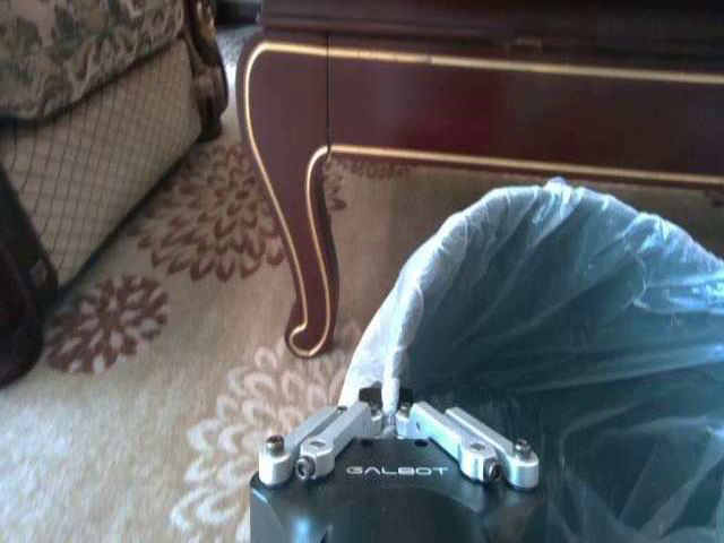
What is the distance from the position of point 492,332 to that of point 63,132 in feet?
2.62

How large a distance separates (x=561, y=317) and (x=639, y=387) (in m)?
0.05

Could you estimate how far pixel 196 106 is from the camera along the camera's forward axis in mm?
1097

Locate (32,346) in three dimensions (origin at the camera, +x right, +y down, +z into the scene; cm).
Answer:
(-58.6, 9.7, 64.5)

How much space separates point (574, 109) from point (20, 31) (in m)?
0.80

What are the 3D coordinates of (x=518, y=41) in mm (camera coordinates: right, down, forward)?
(170, -193, 405)

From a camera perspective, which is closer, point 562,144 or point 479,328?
point 479,328

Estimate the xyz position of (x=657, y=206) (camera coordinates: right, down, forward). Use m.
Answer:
(0.836, -0.143, 1.041)

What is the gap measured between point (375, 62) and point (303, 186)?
17.2cm

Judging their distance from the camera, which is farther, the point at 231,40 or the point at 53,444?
the point at 231,40

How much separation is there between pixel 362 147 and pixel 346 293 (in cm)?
35.8

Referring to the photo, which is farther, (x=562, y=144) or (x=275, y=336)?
(x=275, y=336)

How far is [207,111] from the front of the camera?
1.16 m

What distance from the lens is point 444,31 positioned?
40.4 centimetres

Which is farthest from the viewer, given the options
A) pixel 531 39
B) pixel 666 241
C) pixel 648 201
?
pixel 648 201

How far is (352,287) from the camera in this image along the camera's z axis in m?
0.83

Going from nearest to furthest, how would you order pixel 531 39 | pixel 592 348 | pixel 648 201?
1. pixel 592 348
2. pixel 531 39
3. pixel 648 201

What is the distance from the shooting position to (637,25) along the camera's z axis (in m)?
0.38

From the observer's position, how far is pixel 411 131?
1.589ft

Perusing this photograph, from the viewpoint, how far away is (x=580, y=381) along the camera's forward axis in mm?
234

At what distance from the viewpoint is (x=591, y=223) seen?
0.21 m

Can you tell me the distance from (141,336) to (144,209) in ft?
1.27

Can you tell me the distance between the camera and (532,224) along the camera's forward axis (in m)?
0.21
